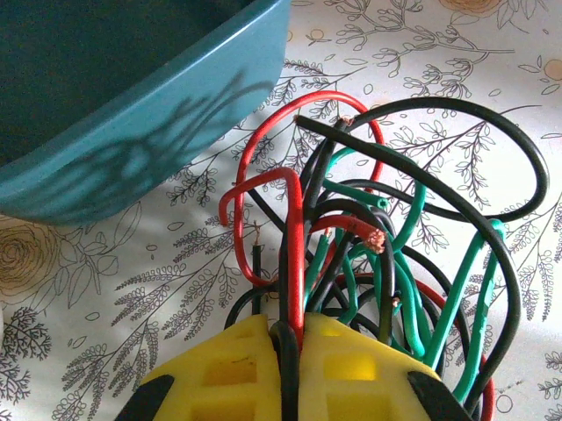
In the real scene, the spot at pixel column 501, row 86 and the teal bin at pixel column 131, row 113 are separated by 169 millimeters, point to point.
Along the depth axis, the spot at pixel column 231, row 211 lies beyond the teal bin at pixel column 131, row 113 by 58 millimeters.
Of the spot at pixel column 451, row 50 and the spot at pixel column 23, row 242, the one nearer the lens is the spot at pixel column 23, row 242.
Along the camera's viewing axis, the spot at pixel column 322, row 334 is 79 millimeters out.
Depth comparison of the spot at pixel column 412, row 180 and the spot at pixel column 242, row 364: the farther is the spot at pixel column 412, row 180.
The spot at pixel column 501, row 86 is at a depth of 166 millimeters.
